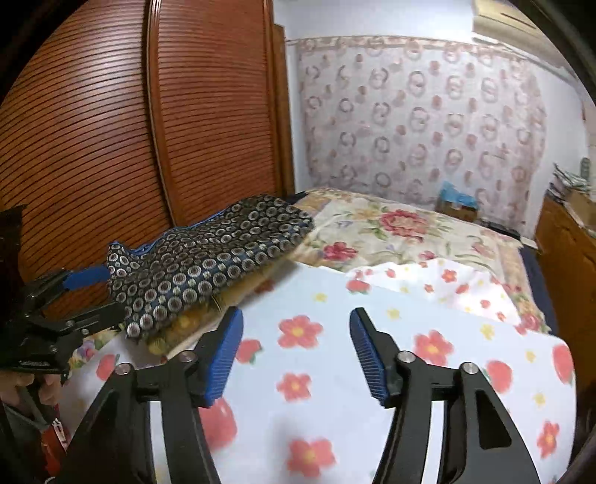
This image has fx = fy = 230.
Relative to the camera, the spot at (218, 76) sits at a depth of 75.0 cm.
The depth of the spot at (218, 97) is 80.1 cm.
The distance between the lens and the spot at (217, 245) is 35.0 cm.
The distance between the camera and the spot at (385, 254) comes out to 86.7 cm.
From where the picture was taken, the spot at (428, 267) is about 67.9 cm away.
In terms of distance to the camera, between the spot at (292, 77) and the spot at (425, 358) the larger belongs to the spot at (292, 77).
